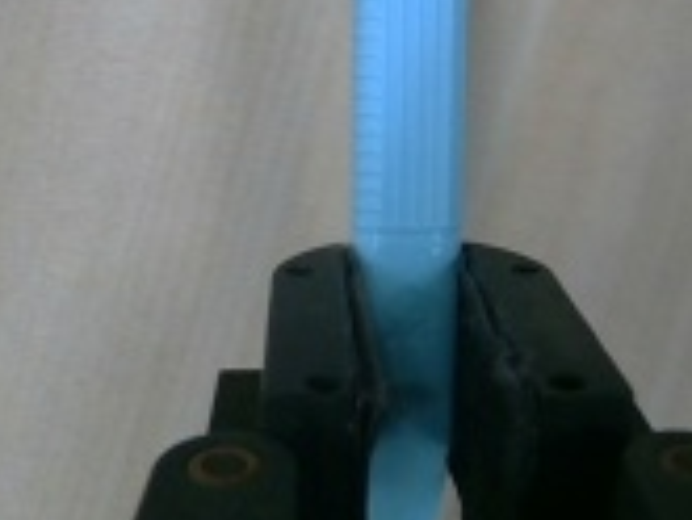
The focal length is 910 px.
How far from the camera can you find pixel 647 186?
0.437ft

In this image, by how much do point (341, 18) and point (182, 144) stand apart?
0.03 metres

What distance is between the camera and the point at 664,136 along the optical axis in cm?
13.2

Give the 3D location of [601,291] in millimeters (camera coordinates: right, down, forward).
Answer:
(38, 5, 135)

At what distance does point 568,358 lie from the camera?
78 millimetres

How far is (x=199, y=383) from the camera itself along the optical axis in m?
0.14

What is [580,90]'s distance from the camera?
132 millimetres

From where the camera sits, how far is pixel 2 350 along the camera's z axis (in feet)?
0.45

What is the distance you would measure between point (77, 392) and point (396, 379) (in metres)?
0.06

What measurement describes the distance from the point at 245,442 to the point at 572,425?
2.6 cm

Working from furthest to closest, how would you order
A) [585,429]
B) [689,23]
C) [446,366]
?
[689,23]
[446,366]
[585,429]

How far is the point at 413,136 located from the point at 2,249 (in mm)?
75

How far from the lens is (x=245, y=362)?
5.37 inches

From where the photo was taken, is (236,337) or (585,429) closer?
(585,429)

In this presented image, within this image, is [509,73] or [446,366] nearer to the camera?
[446,366]

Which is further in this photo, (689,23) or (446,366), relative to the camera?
(689,23)

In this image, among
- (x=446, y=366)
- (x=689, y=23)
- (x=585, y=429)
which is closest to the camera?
(x=585, y=429)

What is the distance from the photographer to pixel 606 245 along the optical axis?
13.4 centimetres

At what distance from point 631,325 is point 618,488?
0.227 ft

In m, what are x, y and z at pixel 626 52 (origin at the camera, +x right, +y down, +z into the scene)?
(0.040, -0.030, 0.131)

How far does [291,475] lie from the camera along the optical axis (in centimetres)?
6.8

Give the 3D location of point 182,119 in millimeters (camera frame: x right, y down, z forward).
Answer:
(-24, -20, 133)

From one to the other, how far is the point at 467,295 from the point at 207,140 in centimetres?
5.7
